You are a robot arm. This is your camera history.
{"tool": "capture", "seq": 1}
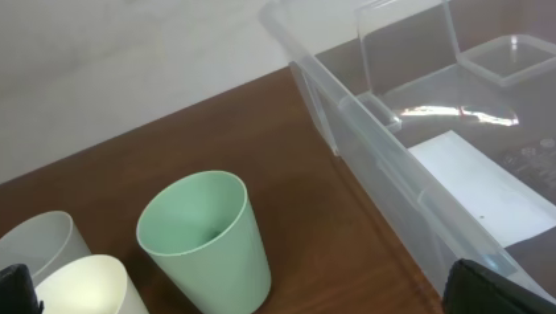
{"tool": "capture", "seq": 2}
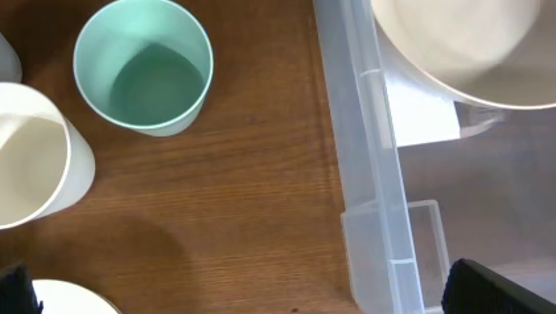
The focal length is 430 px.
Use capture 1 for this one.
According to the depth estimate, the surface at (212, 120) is 56.4 cm from the camera.
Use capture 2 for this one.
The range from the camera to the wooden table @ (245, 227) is 30.8 cm.
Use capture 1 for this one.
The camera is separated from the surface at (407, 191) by 16.6 cm.
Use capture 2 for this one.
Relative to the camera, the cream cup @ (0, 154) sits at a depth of 26.9 cm.
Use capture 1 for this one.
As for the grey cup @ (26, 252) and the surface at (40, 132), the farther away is the surface at (40, 132).
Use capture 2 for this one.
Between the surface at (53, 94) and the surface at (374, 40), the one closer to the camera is the surface at (374, 40).
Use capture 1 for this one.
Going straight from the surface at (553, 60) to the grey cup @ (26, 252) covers 50.1 cm.
